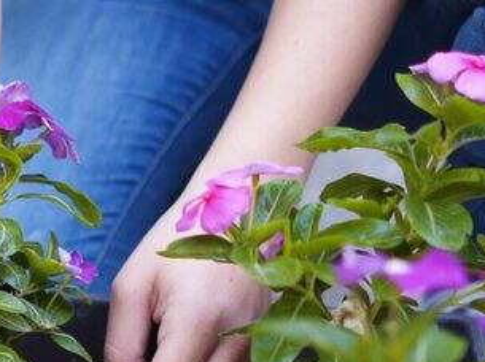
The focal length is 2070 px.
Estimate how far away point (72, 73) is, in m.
1.683
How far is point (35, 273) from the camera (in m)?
1.231
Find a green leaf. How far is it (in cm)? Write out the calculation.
Position in the image: (360, 140)
Opposite edges: (299, 145), (411, 138)
Apparent size = √((411 − 299)² + (145 − 138)²) = 112 px
Actual size ≈ 6.0 cm
Distance = focal length × actual size ÷ apparent size = 2070 × 6.0 ÷ 112 = 110.9 cm
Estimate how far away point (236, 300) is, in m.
1.227
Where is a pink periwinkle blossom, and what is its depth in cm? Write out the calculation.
Position in the image: (404, 270)
Opposite edges: (336, 265), (468, 275)
Apparent size = √((468 − 336)² + (275 − 265)²) = 132 px
Actual size ≈ 5.6 cm
Distance = focal length × actual size ÷ apparent size = 2070 × 5.6 ÷ 132 = 87.8 cm
